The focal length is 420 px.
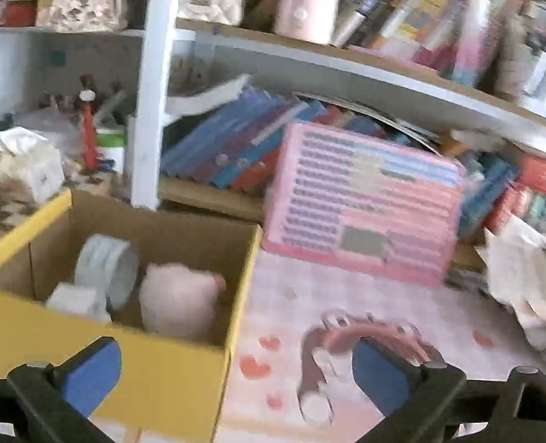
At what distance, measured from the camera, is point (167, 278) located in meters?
0.398

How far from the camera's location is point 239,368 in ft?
1.378

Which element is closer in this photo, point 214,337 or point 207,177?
point 214,337

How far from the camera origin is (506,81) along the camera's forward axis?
23.35 inches

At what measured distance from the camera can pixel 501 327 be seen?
59.3 cm

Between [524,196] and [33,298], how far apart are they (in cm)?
86.5

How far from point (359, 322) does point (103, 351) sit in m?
0.471

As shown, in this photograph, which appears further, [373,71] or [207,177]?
[207,177]

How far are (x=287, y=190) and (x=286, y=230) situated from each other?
0.063 metres

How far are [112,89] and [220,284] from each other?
23.19 inches

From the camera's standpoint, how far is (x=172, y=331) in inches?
14.29

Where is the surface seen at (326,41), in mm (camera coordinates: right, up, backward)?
(84, 268, -584)

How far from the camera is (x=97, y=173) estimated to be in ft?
2.280

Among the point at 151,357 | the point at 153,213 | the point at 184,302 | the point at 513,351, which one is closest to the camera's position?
the point at 151,357

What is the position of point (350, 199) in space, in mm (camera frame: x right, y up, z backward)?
(124, 36, -663)

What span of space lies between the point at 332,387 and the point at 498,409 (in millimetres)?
380

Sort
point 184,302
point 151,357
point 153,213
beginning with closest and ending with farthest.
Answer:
point 151,357 < point 184,302 < point 153,213

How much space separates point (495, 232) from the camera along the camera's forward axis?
72.1 centimetres

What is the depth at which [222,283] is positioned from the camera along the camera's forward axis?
40.3 centimetres

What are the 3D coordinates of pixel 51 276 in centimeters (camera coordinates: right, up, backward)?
(-25.9, -6.3, -44.2)

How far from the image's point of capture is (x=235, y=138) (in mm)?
721

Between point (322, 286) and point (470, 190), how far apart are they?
0.346 m

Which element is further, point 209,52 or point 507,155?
point 209,52
